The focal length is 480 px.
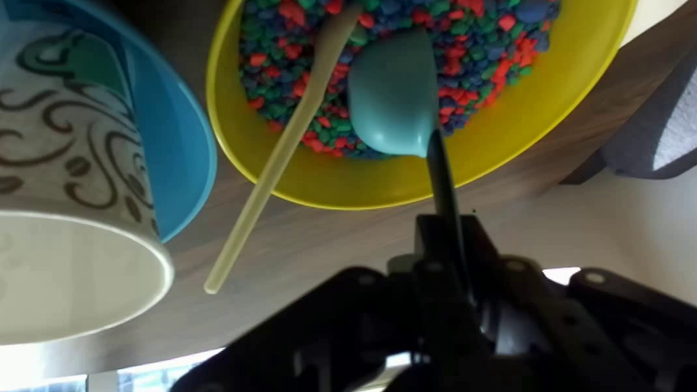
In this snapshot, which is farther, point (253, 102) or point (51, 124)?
point (253, 102)

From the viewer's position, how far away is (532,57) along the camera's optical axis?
24.3 cm

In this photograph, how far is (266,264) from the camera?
0.433m

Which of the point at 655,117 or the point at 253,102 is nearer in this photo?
the point at 253,102

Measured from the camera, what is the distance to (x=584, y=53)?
0.731 ft

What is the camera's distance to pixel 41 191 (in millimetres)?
118

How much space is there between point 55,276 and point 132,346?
40.0 cm

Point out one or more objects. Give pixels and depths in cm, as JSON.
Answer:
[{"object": "cereal", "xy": [492, 36], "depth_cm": 22.3}]

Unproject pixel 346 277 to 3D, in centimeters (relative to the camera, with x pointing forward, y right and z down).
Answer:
(12.0, 0.0, 2.1)

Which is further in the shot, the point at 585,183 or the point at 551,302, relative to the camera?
the point at 585,183

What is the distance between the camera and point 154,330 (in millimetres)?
492

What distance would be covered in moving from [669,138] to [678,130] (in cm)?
2.7

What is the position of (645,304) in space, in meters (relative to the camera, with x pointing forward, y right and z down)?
(0.109, 0.068, 0.025)

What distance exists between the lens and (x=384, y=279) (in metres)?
0.122

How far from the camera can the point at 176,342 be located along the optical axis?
0.534 m

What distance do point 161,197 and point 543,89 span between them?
0.200m

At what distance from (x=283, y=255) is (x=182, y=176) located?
0.695ft

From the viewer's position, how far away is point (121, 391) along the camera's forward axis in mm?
864
